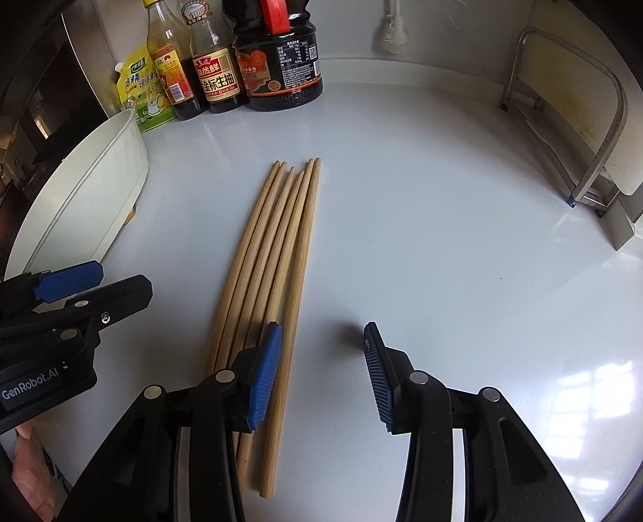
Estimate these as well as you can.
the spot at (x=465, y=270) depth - 0.138 m
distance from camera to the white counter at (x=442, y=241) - 0.149 m
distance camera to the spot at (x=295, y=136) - 0.217 m
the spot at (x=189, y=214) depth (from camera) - 0.183 m
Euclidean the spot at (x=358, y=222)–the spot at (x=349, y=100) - 0.201 m
